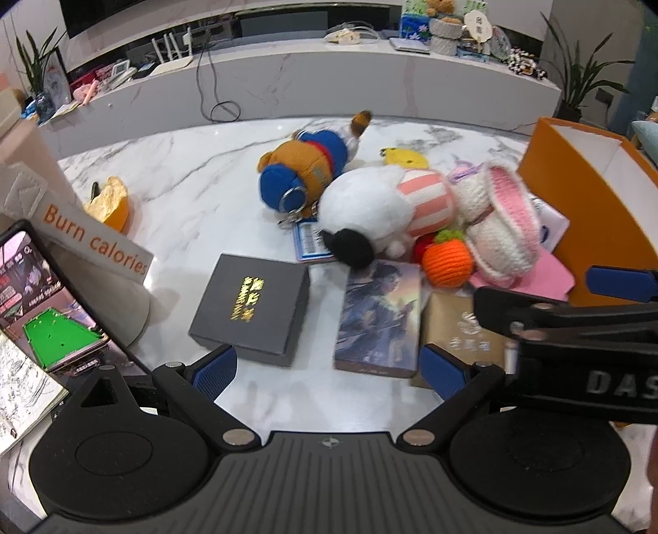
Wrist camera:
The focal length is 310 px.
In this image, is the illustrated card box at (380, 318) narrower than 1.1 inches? no
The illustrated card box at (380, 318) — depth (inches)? 8.5
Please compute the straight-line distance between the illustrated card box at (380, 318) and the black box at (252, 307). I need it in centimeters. 9.1
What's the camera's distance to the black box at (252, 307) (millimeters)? 211
